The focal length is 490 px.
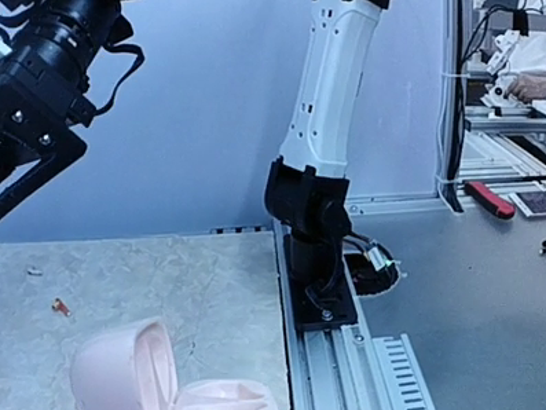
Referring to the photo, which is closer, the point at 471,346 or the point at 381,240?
the point at 471,346

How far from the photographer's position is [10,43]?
0.257 metres

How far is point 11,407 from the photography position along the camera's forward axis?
1.324 feet

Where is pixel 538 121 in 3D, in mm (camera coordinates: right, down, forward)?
(704, -217, 1145)

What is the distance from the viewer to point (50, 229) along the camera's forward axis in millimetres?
787

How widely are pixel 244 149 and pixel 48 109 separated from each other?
51.0cm

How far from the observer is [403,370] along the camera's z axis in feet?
1.478

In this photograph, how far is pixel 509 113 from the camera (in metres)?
1.204

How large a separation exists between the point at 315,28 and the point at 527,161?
69.9 centimetres

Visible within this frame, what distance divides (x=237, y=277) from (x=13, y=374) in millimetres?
299

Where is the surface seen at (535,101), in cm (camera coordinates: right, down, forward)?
(74.9, -29.0, 122.3)

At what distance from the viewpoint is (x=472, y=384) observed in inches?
16.75

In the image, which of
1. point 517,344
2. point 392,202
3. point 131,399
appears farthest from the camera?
point 392,202

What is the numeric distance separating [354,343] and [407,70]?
42.9cm

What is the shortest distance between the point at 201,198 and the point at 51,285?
0.283m

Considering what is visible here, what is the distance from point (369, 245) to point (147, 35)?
432 mm

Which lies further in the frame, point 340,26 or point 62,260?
point 62,260

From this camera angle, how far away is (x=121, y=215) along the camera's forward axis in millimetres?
785

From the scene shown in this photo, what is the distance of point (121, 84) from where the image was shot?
0.691 meters

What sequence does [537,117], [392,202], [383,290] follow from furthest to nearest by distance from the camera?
[537,117], [392,202], [383,290]

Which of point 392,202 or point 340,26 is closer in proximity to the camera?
point 340,26

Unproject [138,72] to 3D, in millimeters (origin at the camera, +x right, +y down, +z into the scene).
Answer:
(-197, -198, 684)

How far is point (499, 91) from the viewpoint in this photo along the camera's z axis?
129.8cm
